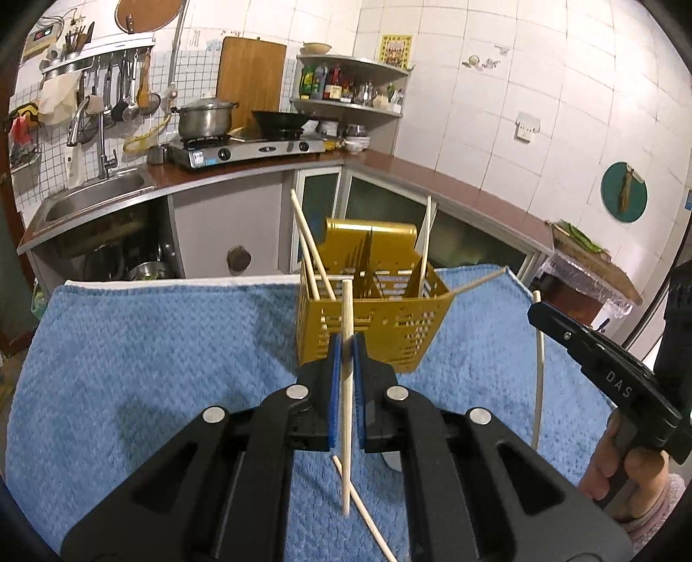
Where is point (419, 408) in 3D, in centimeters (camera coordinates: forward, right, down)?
(6.7, 2.1, 3.8)

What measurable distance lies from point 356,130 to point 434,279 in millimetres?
1690

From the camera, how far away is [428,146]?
1.542 metres

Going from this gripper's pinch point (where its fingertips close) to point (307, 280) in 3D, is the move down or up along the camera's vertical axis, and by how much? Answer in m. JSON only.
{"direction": "up", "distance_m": 0.030}

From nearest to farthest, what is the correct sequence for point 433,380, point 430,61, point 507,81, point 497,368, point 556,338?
point 556,338
point 433,380
point 497,368
point 507,81
point 430,61

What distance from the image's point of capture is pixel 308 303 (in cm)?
22.6

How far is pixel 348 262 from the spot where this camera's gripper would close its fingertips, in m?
0.174

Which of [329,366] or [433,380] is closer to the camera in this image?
[329,366]

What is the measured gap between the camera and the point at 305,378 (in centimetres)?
8.7

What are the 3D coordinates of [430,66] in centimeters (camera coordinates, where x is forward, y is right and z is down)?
(127.2, 54.9, -135.7)

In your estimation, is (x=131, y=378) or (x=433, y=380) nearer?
(x=131, y=378)

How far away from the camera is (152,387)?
0.757 feet

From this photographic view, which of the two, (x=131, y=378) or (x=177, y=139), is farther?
(x=177, y=139)

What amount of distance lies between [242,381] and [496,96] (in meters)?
1.758

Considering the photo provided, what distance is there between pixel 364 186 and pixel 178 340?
120.3 cm

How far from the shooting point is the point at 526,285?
92.7cm

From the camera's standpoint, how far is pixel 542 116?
0.985 metres

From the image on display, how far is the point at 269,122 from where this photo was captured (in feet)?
3.660

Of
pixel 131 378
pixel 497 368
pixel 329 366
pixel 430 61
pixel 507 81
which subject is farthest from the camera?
pixel 430 61

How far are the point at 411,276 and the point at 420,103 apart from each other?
5.372ft

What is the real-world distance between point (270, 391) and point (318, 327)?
4.05 inches

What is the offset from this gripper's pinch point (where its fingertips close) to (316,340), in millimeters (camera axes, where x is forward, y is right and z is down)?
(123, -28, 28)

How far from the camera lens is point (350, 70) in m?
1.377

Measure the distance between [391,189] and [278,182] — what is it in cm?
53.1

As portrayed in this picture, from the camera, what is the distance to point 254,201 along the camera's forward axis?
1.109 m

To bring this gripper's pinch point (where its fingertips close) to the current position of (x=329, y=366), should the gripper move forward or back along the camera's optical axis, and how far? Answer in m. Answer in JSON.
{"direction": "back", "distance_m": 0.038}

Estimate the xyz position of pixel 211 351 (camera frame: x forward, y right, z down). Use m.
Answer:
(0.296, -0.169, 0.095)
